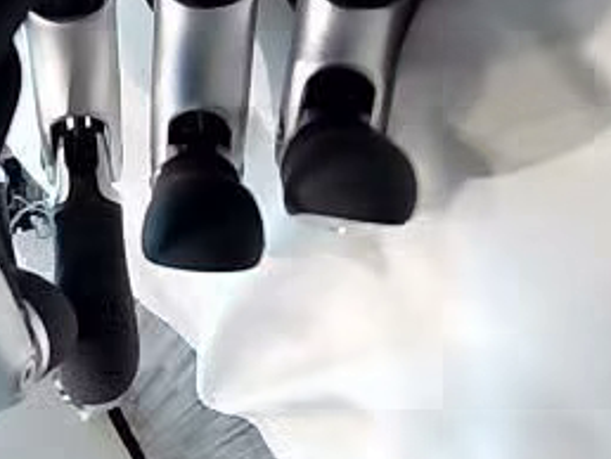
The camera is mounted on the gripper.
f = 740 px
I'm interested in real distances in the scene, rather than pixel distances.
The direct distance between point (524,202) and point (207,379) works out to 10.6 centimeters.
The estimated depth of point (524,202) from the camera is 13.5 centimeters.
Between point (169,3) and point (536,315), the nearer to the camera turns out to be point (169,3).
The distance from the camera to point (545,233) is 13.4 centimeters.
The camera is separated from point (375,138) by 11.5 centimeters.
